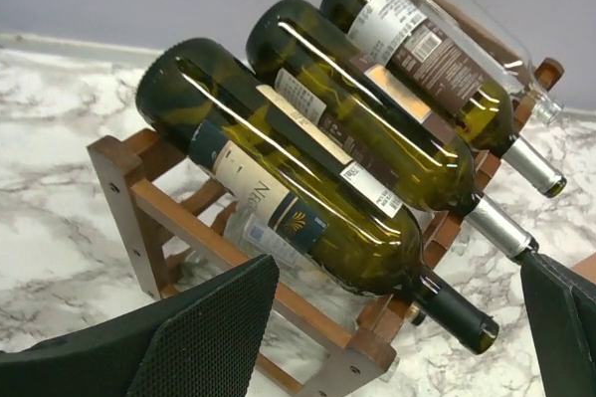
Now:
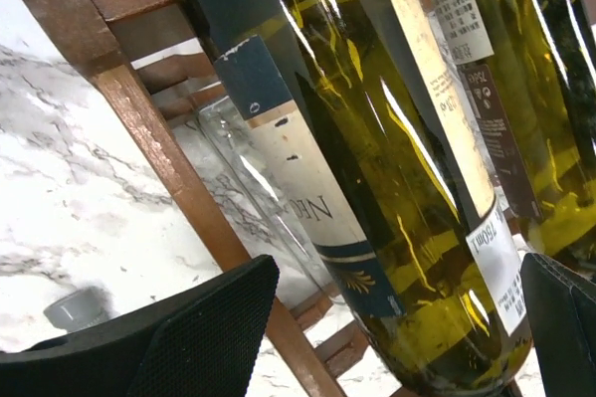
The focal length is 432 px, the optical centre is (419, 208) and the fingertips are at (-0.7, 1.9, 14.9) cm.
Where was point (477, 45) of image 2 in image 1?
[317, 106]
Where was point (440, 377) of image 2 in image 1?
[379, 272]
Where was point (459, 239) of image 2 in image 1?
[337, 176]
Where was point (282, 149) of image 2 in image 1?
[232, 167]
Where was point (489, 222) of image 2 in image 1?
[351, 167]
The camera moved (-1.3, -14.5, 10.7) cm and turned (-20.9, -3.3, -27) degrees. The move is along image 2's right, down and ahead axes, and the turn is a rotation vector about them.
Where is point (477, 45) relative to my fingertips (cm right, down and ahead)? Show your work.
Same point in image 1: (317, 106)
Lens distortion: small
Without the rotation = (317, 106) rotated by (20.9, 3.3, 27) degrees = (434, -116)
Parallax in y = -116 - 45 = -161 px
Pixels from centre = -116 - 208 = -324 px
Depth = (focal length × move down - pixels from centre × move ahead) / parallax = (432 × (-14.5) - (-324) × 10.7) / (-161) = (-6264 - (-3466.8)) / (-161) = -2797.2 / (-161) = 17.4 cm
Right of the camera = (x - centre x) × depth / focal length = (477 - 419) × 17.4 / 432 = 2.3 cm
Down from the camera = (y - centre y) × depth / focal length = (45 - 208) × 17.4 / 432 = -6.6 cm
Offset = (right, down, depth) - fingertips = (2.3, -6.6, 17.4) - (-0.7, 1.9, 14.9) = (3.0, -8.5, 2.5) cm
Is that point where the fingertips would close? no
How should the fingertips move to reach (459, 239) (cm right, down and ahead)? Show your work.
Same point in image 1: (337, 176)
Lens distortion: small
Without the rotation = (337, 176) rotated by (20.9, 3.3, 27) degrees = (419, -21)
Parallax in y = -21 - 239 = -260 px
Pixels from centre = -21 - 208 = -229 px
Depth = (focal length × move down - pixels from centre × move ahead) / parallax = (432 × (-14.5) - (-229) × 10.7) / (-260) = (-6264 - (-2450.3)) / (-260) = -3813.7 / (-260) = 14.7 cm
Right of the camera = (x - centre x) × depth / focal length = (459 - 419) × 14.7 / 432 = 1.4 cm
Down from the camera = (y - centre y) × depth / focal length = (239 - 208) × 14.7 / 432 = 1.1 cm
Offset = (right, down, depth) - fingertips = (1.4, 1.1, 14.7) - (-0.7, 1.9, 14.9) = (2.1, -0.8, -0.2) cm
Is that point where the fingertips would close? maybe
